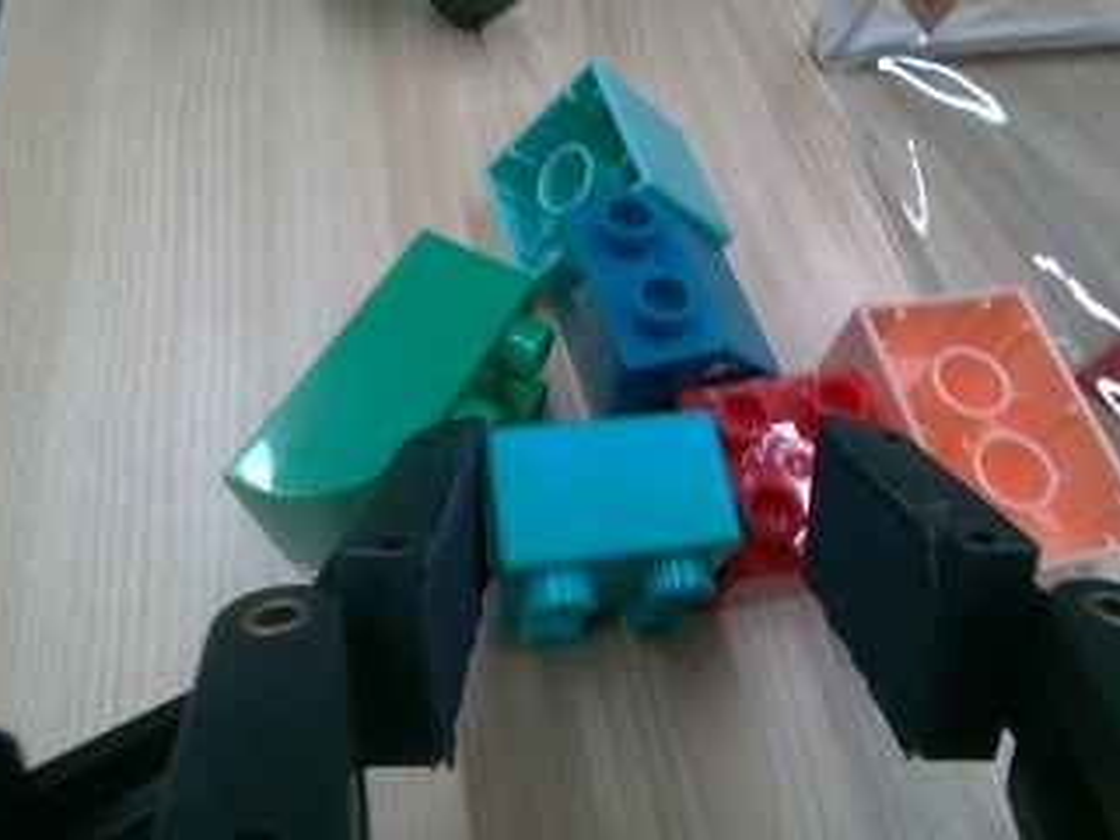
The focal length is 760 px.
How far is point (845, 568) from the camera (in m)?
0.084
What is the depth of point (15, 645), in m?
0.113
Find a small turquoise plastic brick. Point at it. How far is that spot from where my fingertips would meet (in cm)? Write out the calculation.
Where the fingertips would meet: pixel (643, 464), depth ≈ 11.2 cm
Small turquoise plastic brick: pixel (614, 498), depth ≈ 9.9 cm
Forward = object depth - fingertip depth = 9.9 - 11.2 = -1.3 cm
Right of the fingertips ≈ -0.5 cm
Down from the fingertips ≈ 0.4 cm
Straight-line distance = sqrt(forward^2 + right^2 + down^2) = sqrt((-1.3)^2 + (-0.5)^2 + 0.4^2) = 1.4 cm
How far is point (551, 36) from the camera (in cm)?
18.7
